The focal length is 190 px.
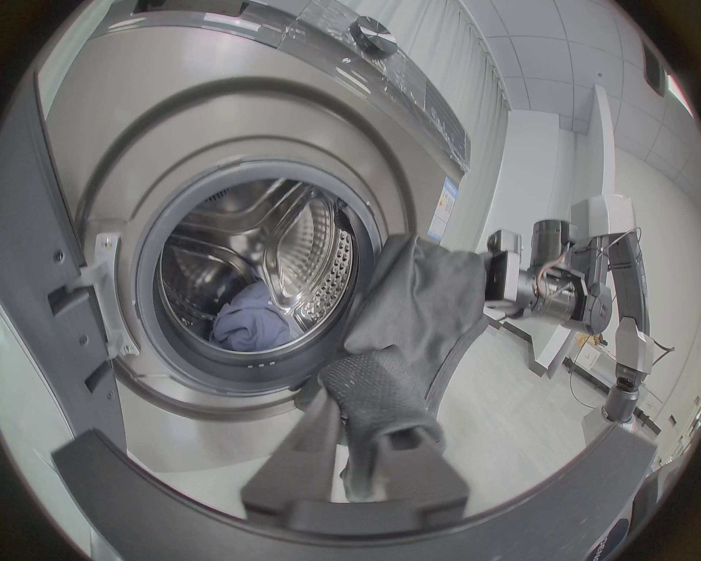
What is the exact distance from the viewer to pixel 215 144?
115 millimetres

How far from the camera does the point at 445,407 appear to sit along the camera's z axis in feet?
2.146

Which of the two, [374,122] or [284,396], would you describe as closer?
[374,122]

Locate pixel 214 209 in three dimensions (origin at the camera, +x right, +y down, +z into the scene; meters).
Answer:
(-0.296, -0.154, 0.343)

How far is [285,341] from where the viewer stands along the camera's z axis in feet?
1.203

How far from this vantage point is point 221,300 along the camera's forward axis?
18.29 inches

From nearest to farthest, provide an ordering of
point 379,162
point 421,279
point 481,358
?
point 421,279 < point 379,162 < point 481,358

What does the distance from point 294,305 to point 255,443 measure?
0.382 metres

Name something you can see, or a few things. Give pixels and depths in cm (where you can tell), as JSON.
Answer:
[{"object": "black garment", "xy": [379, 386]}, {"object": "drum", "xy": [293, 248], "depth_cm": 50.6}]

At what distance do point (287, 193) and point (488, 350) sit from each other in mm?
1735

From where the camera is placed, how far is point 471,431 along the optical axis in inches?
21.44

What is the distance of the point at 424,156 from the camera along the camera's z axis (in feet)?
0.773

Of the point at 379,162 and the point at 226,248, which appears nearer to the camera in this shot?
the point at 379,162

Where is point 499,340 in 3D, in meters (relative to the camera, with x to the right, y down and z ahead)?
(1.522, 0.611, 1.570)

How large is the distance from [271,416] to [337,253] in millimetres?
428

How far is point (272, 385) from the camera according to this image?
266mm

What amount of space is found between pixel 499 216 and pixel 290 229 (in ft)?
7.637

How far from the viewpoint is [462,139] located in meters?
0.269
